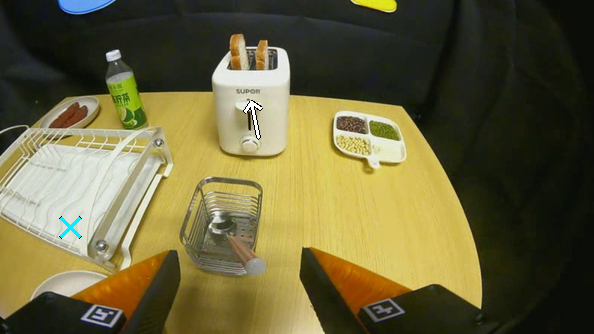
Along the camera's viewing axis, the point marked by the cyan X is 241 mm out.
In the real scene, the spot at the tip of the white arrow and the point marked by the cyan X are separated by 353 mm, point to point.
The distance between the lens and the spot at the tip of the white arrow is 334 mm.
